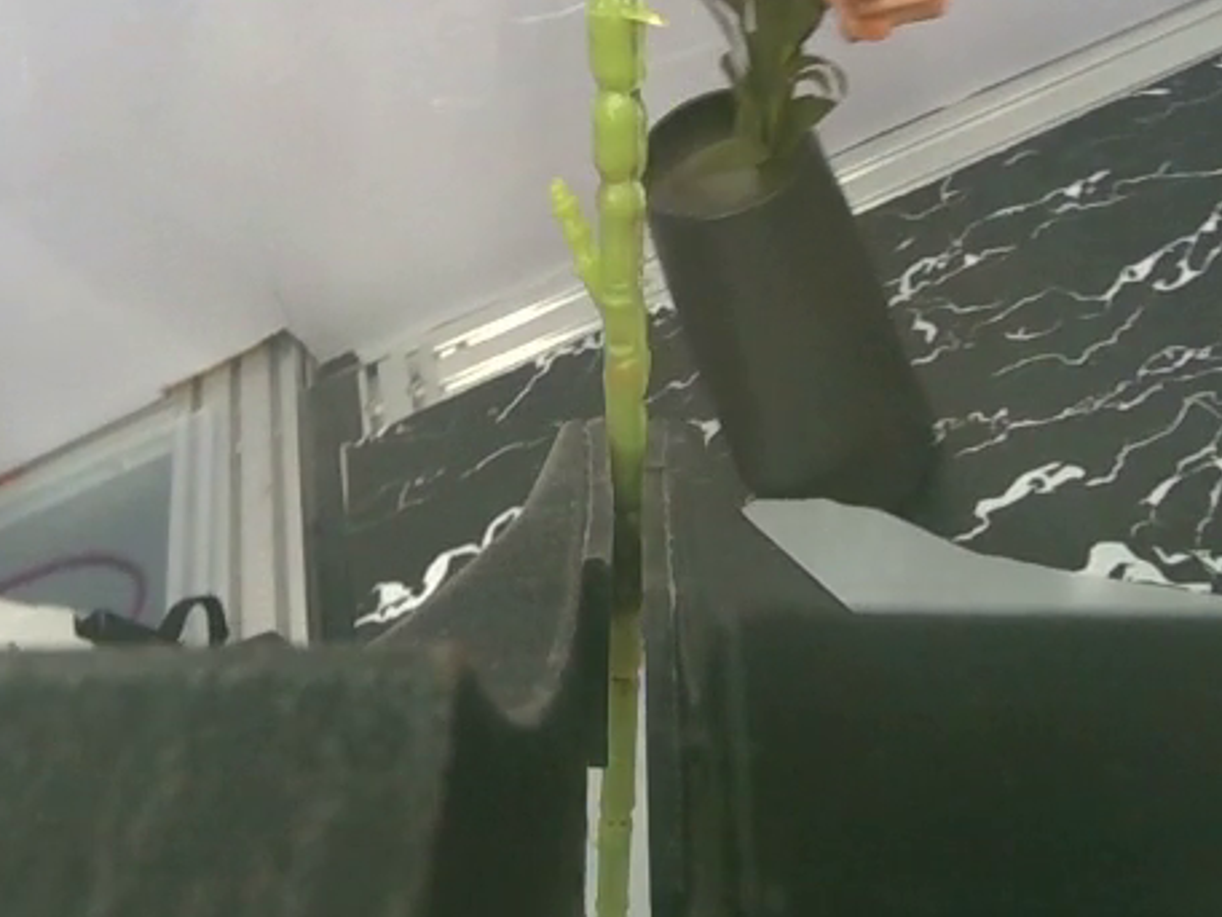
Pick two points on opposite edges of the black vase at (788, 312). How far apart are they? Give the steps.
Real span ≈ 8.2 cm
Opposite edges: (692, 350), (879, 277)
Span in the image = sqrt((879 - 692)^2 + (350 - 277)^2) = 201 px
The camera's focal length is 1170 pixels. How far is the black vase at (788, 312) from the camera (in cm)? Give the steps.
Distance from the camera = focal length * real span / span in the image = 1170 * 8.2 / 201 = 47.7 cm
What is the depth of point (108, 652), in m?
0.03
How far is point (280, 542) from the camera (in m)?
0.68
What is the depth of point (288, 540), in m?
0.68
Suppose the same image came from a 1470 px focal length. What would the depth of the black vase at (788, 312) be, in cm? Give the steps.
Distance from the camera = focal length * real span / span in the image = 1470 * 8.2 / 201 = 60.0 cm
